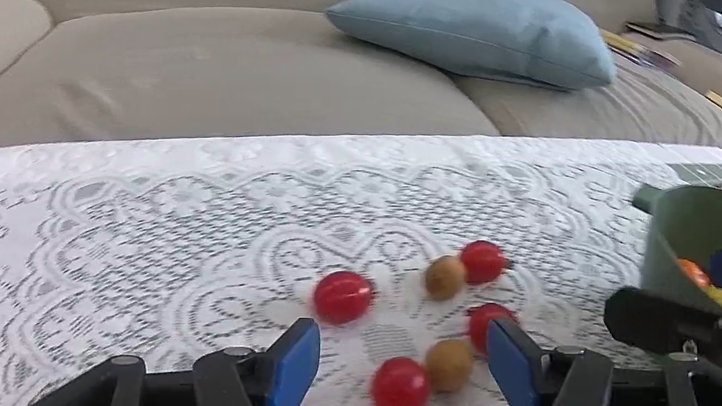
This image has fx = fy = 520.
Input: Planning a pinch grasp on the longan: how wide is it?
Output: 0.026m
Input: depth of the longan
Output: 0.250m
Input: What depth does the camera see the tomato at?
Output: 0.229m
